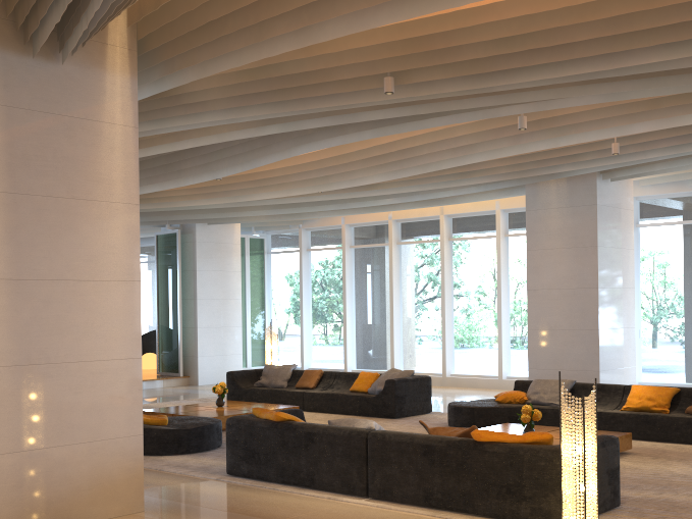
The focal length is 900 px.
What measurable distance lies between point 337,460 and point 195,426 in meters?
3.00

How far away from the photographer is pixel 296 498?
25.4 ft

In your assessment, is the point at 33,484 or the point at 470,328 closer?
the point at 33,484

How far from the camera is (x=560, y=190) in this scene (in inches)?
544

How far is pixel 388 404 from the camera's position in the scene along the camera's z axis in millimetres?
12981

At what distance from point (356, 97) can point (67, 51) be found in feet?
8.55

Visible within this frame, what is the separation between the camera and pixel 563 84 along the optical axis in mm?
8105

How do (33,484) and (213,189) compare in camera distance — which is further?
(213,189)

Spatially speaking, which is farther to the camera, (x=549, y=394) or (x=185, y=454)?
(x=549, y=394)

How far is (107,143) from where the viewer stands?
7.35 m

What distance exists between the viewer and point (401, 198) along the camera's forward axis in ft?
53.2

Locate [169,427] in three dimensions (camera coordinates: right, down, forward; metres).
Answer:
(-1.98, 1.90, 10.28)

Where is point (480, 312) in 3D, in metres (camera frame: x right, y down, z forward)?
(2.70, 1.06, 17.96)

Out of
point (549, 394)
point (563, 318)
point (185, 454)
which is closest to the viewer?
point (185, 454)

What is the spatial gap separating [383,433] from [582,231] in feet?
23.4

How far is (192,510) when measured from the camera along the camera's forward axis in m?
7.39

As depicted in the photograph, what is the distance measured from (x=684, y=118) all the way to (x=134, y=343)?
238 inches

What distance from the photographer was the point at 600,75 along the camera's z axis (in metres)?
7.45

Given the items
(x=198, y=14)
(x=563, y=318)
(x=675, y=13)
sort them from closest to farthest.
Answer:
(x=675, y=13)
(x=198, y=14)
(x=563, y=318)

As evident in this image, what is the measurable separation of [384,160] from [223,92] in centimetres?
433

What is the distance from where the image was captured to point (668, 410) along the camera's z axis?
34.4 feet

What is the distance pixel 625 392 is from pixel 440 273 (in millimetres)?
7449

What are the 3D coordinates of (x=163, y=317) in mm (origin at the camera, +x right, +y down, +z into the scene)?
(-4041, 1303, 20391)
